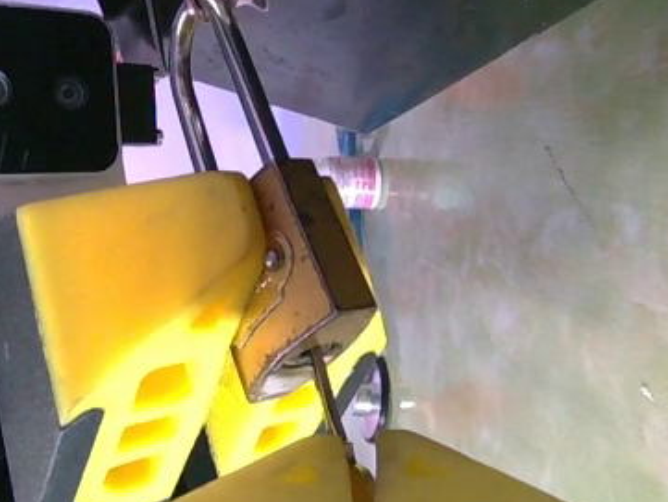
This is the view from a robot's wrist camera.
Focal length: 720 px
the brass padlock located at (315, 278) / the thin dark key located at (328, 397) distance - 23 millimetres.
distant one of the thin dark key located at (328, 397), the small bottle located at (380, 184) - The small bottle.
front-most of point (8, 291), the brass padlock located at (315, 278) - The brass padlock located at (315, 278).
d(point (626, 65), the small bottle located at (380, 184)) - 238 millimetres.
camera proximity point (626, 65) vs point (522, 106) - Point (626, 65).
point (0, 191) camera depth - 174 millimetres.
